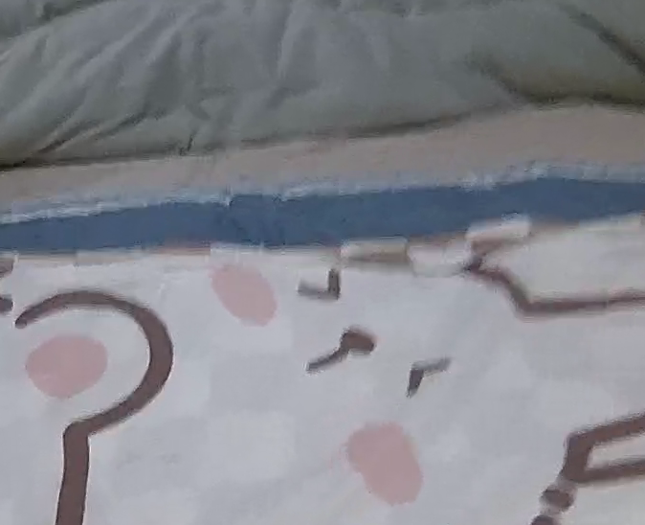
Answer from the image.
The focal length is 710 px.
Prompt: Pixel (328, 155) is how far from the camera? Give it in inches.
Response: 21.7 in

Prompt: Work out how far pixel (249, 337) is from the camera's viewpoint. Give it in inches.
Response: 14.3 in

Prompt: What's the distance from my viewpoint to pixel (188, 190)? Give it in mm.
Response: 506 mm

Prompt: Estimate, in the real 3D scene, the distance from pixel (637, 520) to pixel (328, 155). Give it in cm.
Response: 36.2 cm

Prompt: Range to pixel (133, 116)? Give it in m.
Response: 0.561 m

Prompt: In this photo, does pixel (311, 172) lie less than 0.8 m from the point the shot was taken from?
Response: yes

